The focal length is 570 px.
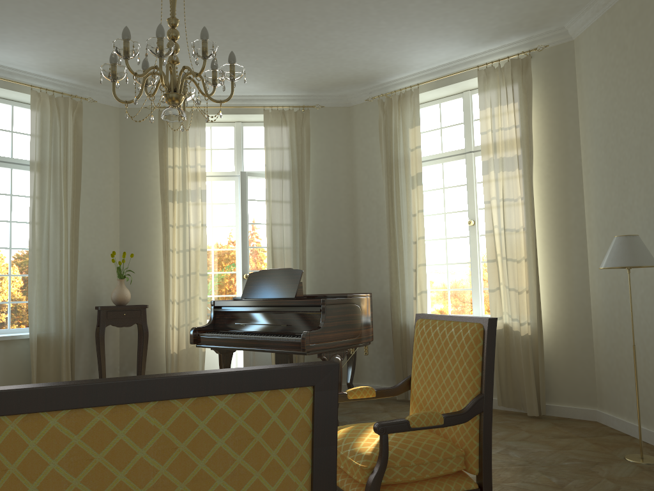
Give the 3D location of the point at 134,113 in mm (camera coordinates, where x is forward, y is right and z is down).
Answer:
(6855, -2331, -1596)

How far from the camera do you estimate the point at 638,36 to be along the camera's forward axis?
14.2 ft

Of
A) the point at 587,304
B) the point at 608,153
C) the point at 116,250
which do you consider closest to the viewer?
the point at 608,153

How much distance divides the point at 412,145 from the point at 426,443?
4232mm

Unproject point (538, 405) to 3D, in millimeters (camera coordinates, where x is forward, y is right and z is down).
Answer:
(5223, 1952, 1469)

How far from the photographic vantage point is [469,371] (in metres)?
2.49

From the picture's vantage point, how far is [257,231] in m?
6.94

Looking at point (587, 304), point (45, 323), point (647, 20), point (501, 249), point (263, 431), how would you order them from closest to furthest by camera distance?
1. point (263, 431)
2. point (647, 20)
3. point (587, 304)
4. point (501, 249)
5. point (45, 323)

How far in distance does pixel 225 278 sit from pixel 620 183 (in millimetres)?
4508

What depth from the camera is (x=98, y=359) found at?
6.28 metres

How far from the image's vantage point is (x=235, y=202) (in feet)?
23.5

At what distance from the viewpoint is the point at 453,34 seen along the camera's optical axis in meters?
5.37

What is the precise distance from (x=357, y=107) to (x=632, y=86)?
3273 mm

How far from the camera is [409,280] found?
20.0ft

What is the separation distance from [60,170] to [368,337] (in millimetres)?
3740

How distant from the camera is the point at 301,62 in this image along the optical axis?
5925 mm

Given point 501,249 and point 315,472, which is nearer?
point 315,472

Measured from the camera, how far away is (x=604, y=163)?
15.9 ft

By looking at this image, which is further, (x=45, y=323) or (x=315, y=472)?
(x=45, y=323)

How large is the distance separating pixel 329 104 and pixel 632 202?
3.76 meters

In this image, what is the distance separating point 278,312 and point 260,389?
3943 millimetres

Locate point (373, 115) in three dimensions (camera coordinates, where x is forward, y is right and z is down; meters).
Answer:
(6.80, 0.56, -1.56)

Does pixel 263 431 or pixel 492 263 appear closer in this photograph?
pixel 263 431
